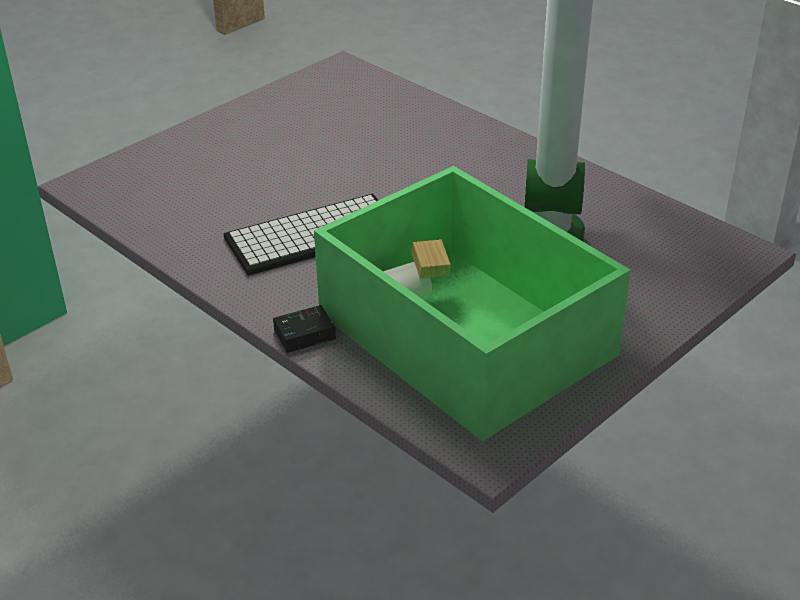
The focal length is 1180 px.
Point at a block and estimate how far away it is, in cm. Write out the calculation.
Pixel: (430, 259)
Opposite edges: (414, 260), (447, 257)
Span in pixels = sqrt((447 - 414)^2 + (260 - 257)^2) = 33 px
True span: about 5.5 cm
Distance from the camera = focal length * true span / span in pixels = 1180 * 5.5 / 33 = 196.7 cm
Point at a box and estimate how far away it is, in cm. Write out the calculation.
Pixel: (304, 328)
Opposite edges: (278, 335), (331, 321)
Span in pixels = sqrt((331 - 278)^2 + (335 - 321)^2) = 55 px
True span: about 9.0 cm
Distance from the camera = focal length * true span / span in pixels = 1180 * 9.0 / 55 = 193.1 cm
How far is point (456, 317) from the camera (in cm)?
196.5
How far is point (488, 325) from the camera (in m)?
1.947
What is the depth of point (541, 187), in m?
2.032
